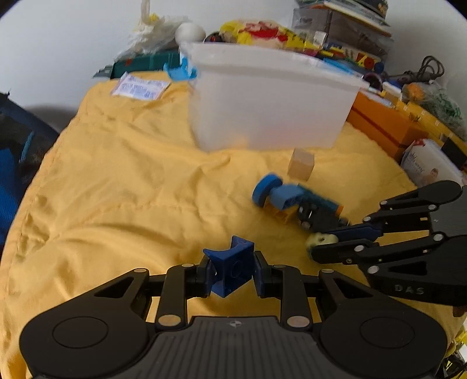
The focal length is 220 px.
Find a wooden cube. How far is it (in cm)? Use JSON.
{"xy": [301, 164], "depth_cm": 26.8}
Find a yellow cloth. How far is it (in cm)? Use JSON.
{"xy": [123, 181], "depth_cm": 23.2}
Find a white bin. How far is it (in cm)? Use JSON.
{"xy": [271, 96], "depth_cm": 24.2}
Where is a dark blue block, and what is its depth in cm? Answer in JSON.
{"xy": [231, 270], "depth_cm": 13.6}
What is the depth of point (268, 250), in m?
0.199
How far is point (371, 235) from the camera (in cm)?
15.9
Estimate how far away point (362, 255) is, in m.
0.131
